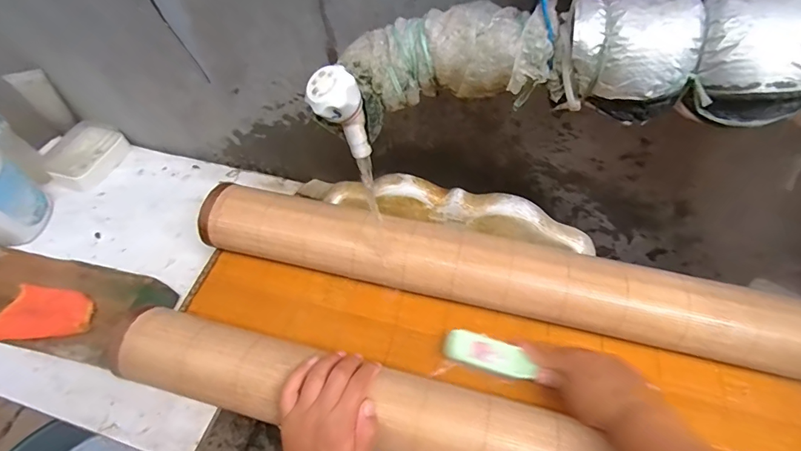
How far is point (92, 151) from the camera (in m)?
0.751
